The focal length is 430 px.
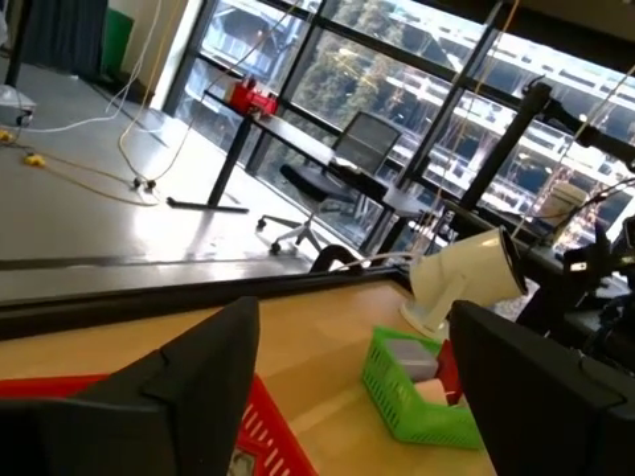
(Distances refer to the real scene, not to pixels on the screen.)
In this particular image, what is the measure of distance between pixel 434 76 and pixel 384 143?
98.3 centimetres

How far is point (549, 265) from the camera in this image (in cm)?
105.6

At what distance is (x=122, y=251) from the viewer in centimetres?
210.7

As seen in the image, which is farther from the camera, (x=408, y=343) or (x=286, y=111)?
(x=286, y=111)

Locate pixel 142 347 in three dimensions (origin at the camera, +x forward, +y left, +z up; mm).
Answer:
(346, 143, -89)

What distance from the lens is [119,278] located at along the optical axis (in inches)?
75.19

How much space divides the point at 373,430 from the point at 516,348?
0.36 metres

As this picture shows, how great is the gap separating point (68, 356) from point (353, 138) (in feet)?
10.20

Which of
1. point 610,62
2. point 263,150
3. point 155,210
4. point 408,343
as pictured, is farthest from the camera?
point 263,150

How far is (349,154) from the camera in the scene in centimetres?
321.3

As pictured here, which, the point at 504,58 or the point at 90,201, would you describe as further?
the point at 504,58

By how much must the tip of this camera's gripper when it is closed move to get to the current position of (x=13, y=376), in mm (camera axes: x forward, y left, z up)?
(158, 203, -68)

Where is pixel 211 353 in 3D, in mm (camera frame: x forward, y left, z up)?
(74, 18, -20)

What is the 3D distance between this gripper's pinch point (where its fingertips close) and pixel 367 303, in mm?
560

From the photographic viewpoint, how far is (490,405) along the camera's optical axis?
0.280 ft

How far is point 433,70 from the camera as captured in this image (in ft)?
11.76

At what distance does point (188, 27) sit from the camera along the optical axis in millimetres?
4664

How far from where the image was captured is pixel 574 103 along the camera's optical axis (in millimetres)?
3123

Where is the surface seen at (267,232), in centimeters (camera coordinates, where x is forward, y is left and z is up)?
(332.0, 38.4, 4.5)

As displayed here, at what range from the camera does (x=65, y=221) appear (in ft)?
6.87

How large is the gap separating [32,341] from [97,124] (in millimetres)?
3847

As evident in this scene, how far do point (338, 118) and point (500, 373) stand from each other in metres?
4.11

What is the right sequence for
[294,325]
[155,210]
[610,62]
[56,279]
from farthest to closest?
1. [610,62]
2. [155,210]
3. [56,279]
4. [294,325]

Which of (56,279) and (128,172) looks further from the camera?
(128,172)

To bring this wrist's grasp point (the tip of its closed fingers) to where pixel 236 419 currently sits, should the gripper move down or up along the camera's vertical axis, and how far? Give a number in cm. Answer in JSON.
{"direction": "down", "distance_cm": 1.7}

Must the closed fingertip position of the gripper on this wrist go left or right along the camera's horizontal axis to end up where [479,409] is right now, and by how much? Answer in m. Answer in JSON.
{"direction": "right", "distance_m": 0.025}

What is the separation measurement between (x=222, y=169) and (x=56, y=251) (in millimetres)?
1481
